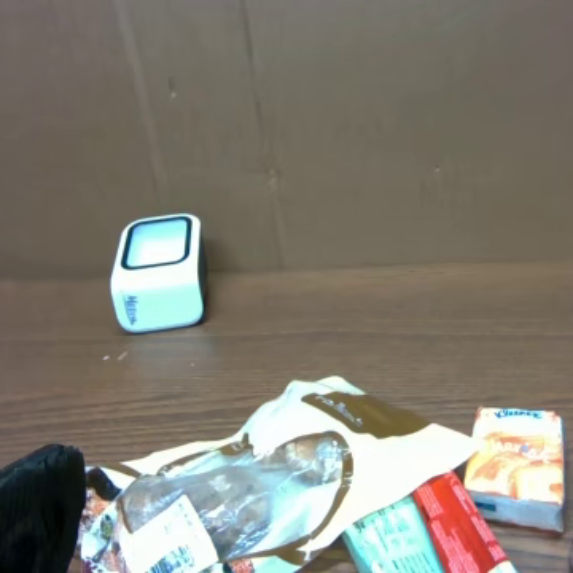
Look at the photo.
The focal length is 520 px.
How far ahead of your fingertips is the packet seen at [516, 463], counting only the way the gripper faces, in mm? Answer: 155 mm in the pointing direction.
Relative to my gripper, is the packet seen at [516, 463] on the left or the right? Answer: Right, that's it.
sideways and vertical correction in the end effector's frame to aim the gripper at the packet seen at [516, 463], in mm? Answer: It's 104 mm right and 145 mm down in the gripper's frame.
